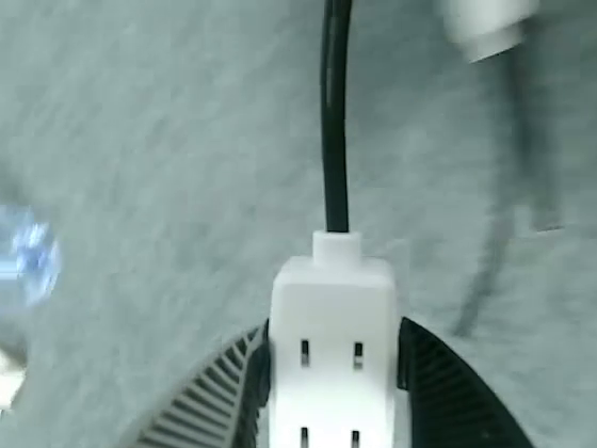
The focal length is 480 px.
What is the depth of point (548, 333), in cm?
23.3
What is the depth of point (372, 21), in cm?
22.3
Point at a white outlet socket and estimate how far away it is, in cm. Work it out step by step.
Location: (329, 372)
Endpoints: (272, 348), (396, 355)
Span in pixels = sqrt((396 - 272)^2 + (355 - 348)^2) = 124 px
Physical span: about 3.0 cm
Depth = focal length * physical span / span in pixels = 480 * 3.0 / 124 = 11.6 cm
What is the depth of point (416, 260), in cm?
24.4
